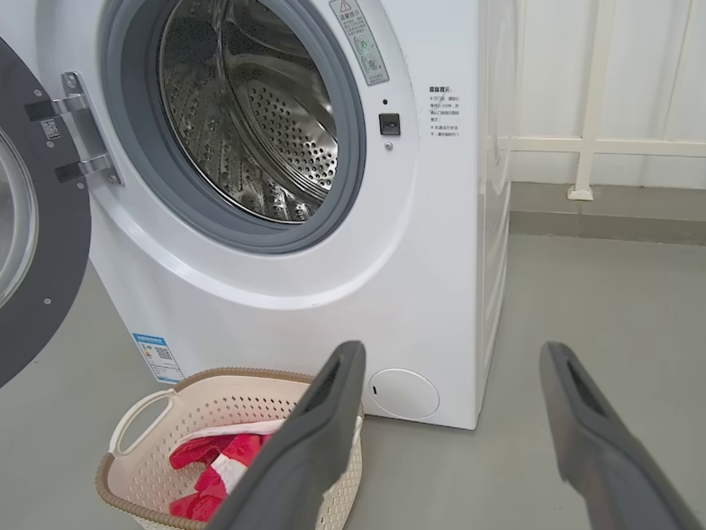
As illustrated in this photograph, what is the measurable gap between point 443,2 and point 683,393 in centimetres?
73.1

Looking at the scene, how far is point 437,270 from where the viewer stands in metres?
0.543

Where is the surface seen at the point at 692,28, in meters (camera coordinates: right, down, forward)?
(0.891, -0.639, 1.078)

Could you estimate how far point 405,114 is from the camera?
0.489 metres

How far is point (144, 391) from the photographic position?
923mm

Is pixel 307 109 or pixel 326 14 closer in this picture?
pixel 326 14

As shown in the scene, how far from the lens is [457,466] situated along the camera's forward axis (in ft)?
2.082

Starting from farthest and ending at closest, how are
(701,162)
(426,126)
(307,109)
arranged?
(701,162)
(307,109)
(426,126)

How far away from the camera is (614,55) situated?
119.0 centimetres

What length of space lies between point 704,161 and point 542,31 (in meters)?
0.652

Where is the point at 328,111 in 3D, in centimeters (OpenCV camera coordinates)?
(-4.4, -28.6, 89.2)

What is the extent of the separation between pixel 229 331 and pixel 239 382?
0.087 meters

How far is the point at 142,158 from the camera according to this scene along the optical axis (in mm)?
660

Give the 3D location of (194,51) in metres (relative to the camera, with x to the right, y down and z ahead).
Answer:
(-0.277, -0.375, 0.888)

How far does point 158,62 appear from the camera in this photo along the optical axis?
67.4cm

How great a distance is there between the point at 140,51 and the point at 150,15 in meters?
0.049

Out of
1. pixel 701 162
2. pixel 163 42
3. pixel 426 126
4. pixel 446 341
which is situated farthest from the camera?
pixel 701 162

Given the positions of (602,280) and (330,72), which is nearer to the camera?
(330,72)

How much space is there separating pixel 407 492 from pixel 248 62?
0.853 meters

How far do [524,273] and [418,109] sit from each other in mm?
786

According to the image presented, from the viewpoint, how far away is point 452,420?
663 mm

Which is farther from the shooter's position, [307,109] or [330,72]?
[307,109]

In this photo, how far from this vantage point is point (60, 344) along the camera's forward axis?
1.126m
